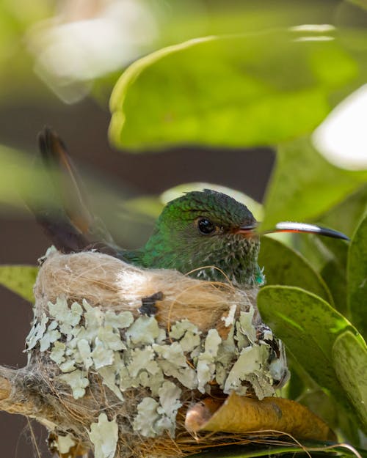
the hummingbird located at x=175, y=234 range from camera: 19 cm
